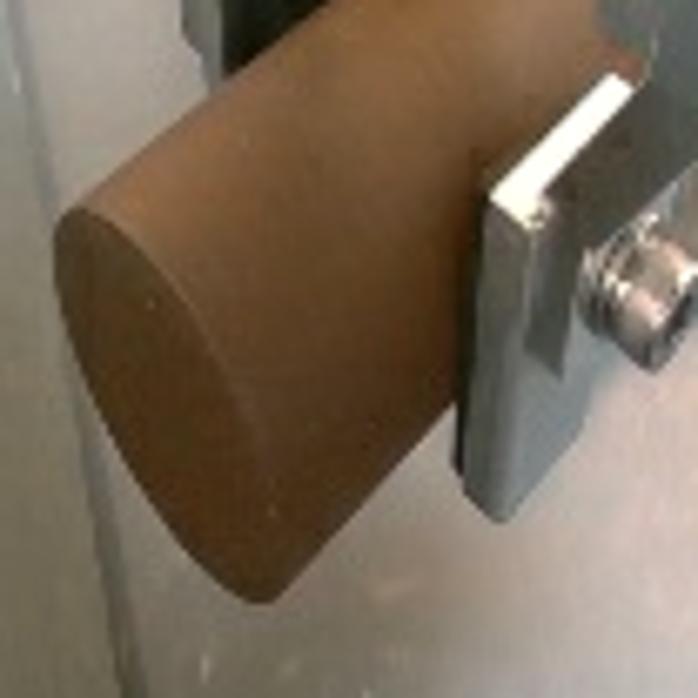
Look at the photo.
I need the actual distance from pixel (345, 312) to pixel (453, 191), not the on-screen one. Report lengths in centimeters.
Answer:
2.0 centimetres
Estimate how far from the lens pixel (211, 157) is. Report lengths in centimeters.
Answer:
12.5 centimetres
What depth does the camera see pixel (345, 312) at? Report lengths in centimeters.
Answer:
12.2 centimetres
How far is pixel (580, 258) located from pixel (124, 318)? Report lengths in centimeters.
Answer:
5.4 centimetres
